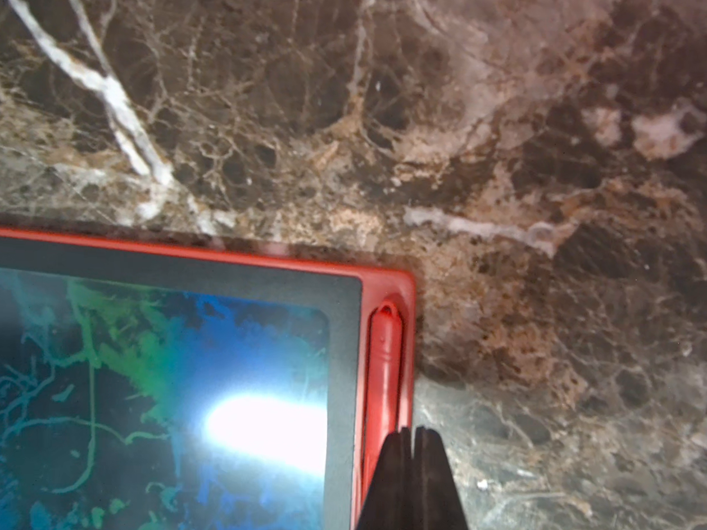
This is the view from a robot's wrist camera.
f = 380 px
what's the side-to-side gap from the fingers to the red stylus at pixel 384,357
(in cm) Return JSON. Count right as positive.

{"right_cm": -0.7}

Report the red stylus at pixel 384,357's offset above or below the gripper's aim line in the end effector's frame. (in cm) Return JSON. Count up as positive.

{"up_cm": 1.1}

